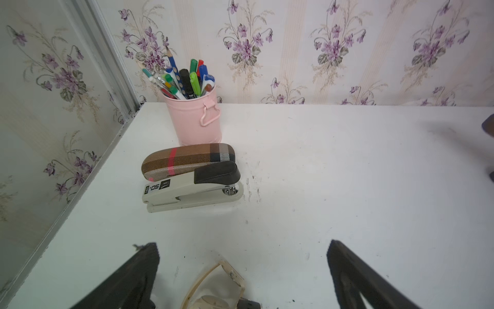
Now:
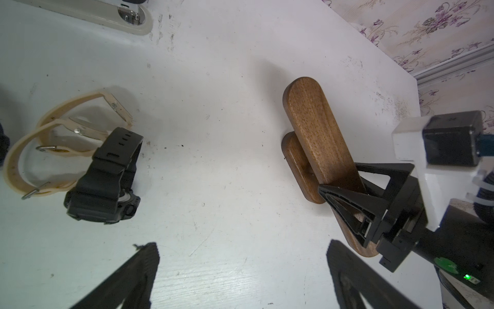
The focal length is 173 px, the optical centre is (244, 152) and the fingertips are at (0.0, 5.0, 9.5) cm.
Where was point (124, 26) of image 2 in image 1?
[226, 199]
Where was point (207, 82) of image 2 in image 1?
[295, 219]
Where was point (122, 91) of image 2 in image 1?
[231, 253]
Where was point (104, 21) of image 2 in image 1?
[214, 201]
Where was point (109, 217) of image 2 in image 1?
out of view
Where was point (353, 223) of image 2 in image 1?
out of view
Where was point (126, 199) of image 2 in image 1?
out of view
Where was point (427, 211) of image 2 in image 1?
out of view
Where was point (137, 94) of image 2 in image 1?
[242, 252]
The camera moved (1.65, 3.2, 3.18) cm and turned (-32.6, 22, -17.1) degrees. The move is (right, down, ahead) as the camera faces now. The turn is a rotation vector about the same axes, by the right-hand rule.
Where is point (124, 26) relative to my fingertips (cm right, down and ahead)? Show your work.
In image 1: (226, 199)
Lens distortion: small, but non-square pixels can throw off triangulation
Depth by eye ≈ 20.5 cm
Right of the camera ≈ -14.2 cm
Down from the camera ≈ -13.9 cm
From the fingertips = (right, down, depth) − fingertips = (-14.2, -13.9, 20.5) − (0.0, 5.0, 9.5) = (-14.2, -18.9, 11.0) cm
Is that point where the fingertips would close? no
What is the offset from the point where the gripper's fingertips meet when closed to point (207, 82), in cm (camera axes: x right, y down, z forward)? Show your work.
In image 1: (295, 219)
Lens distortion: small, but non-square pixels can throw off triangulation
Depth by eye ≈ 25.2 cm
Right of the camera ≈ -5.4 cm
Down from the camera ≈ -9.5 cm
From the fingertips = (right, down, depth) − fingertips = (-5.4, -9.5, 25.2) − (0.0, 5.0, 9.5) = (-5.4, -14.5, 15.7) cm
Is that point where the fingertips would close? no
